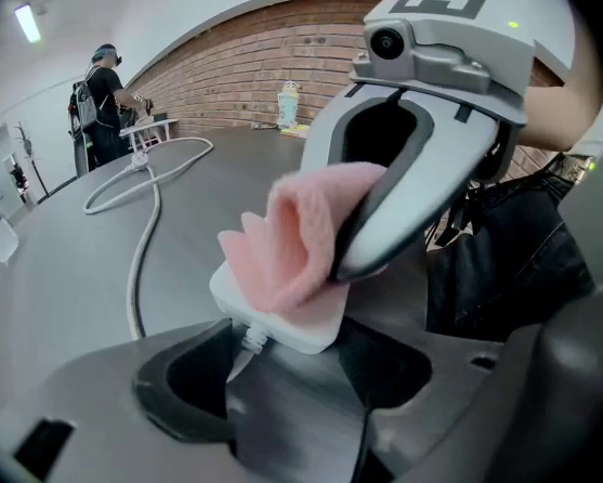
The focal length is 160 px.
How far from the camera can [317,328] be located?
0.083 metres

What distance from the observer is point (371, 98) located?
0.291 ft

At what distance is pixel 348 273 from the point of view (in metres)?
0.077

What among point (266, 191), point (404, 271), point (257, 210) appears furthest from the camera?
point (266, 191)

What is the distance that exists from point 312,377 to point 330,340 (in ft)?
0.111

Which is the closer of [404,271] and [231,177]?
[404,271]

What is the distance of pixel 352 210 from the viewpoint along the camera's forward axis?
2.99 inches

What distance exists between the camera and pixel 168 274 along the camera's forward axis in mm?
115

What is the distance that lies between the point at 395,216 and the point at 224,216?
0.575ft

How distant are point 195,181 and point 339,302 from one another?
28.0 cm

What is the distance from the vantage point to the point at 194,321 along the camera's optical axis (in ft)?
0.313

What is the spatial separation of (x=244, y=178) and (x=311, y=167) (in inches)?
7.88

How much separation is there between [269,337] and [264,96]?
1111 mm

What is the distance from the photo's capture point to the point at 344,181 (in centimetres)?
6.6

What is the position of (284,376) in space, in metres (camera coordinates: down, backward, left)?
(0.083, -0.083, 0.009)

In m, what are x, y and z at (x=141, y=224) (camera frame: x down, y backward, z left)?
(-0.021, -0.146, 0.194)

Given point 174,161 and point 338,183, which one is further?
point 174,161

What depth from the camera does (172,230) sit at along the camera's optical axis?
0.495ft

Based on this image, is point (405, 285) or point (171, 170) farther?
point (171, 170)

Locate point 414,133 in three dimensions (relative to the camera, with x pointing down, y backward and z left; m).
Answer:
(-0.058, -0.071, -0.062)

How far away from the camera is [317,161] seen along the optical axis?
0.320 ft

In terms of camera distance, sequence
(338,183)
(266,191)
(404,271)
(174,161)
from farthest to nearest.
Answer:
(174,161), (266,191), (404,271), (338,183)

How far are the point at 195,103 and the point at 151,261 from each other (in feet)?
5.373
